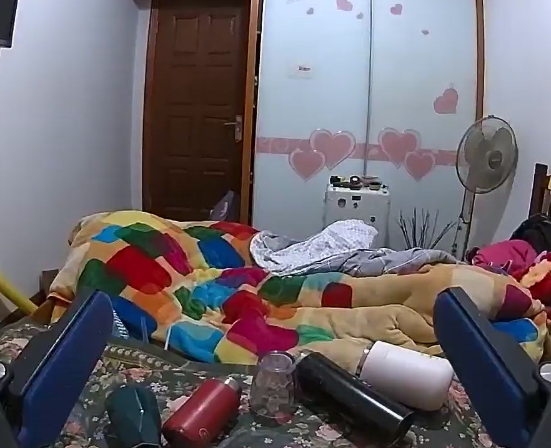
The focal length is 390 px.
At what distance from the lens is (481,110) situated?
225.7 centimetres

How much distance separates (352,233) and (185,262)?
569 millimetres

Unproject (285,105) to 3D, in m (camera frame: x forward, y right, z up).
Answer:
(2.319, 0.065, 0.733)

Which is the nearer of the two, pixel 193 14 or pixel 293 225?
pixel 293 225

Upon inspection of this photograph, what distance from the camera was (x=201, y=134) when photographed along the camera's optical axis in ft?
9.747

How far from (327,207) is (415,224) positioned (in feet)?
2.306

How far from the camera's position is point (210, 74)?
284.5 centimetres

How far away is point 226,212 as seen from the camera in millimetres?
2808

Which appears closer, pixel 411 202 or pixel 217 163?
pixel 411 202

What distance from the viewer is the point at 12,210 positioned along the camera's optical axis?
4.902 feet

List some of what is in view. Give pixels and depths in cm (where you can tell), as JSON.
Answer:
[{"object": "red flask", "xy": [202, 413], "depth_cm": 44.9}, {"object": "colourful patchwork quilt", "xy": [223, 285], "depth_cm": 110.0}, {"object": "clear glass", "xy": [273, 382]}, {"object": "dark green faceted cup", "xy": [134, 423], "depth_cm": 41.0}, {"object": "black flask", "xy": [354, 398], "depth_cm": 48.1}, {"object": "white cup", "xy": [407, 373], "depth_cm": 50.5}]

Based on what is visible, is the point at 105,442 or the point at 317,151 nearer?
the point at 105,442

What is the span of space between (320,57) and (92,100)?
4.909 ft

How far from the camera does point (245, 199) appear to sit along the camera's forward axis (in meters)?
2.419

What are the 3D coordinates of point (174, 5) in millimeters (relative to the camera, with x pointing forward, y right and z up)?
(2712, -837, 1769)

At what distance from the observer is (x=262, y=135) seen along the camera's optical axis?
7.782 ft

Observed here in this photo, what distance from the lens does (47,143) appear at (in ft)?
5.736

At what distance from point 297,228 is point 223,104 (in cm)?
118.5
